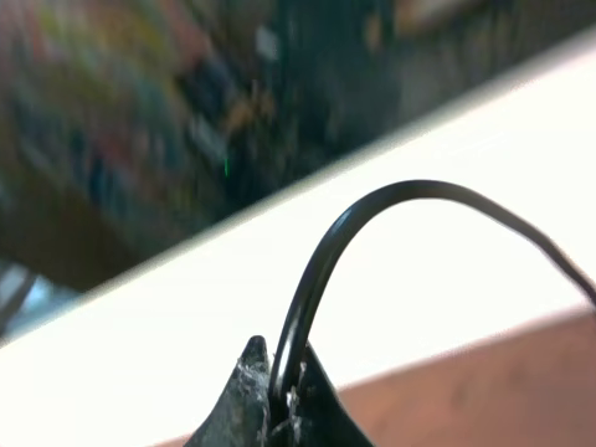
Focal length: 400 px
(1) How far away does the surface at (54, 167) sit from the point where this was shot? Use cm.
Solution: 119.2cm or so.
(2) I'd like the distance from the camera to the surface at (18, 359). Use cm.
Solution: It's about 75.7cm away.
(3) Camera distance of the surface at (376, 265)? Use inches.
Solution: Maybe 24.5in.
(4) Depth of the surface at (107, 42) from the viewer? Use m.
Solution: 1.133m or so.
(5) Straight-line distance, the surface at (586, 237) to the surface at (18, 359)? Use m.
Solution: 1.007m or so.
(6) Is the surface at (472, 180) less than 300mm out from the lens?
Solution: no
